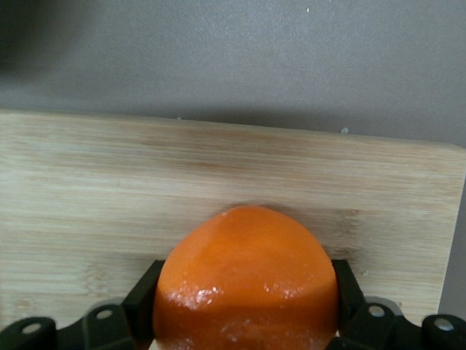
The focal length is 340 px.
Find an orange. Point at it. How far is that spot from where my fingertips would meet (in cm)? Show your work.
Where the fingertips would meet: at (250, 272), depth: about 16.4 cm
Orange: at (248, 284), depth: about 11.6 cm
Forward = object depth - fingertip depth = 11.6 - 16.4 = -4.8 cm
Right of the fingertips: about 0.2 cm
Down from the fingertips: about -1.4 cm
Total distance = sqrt(forward^2 + right^2 + down^2) = sqrt((-4.8)^2 + 0.2^2 + (-1.4)^2) = 5.0 cm
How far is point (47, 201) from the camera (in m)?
0.159
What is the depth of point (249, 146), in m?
0.159
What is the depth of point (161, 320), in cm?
11.9
